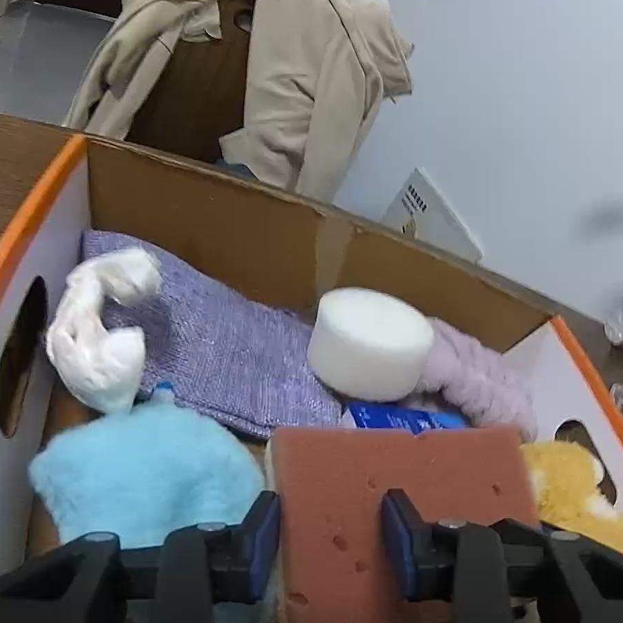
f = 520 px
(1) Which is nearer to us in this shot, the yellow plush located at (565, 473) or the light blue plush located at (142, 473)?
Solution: The light blue plush
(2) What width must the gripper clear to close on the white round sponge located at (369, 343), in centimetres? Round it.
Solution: 6 centimetres
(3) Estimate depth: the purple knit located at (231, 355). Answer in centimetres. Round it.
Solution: 22 centimetres
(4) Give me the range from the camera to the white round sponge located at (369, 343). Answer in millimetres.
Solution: 248 millimetres
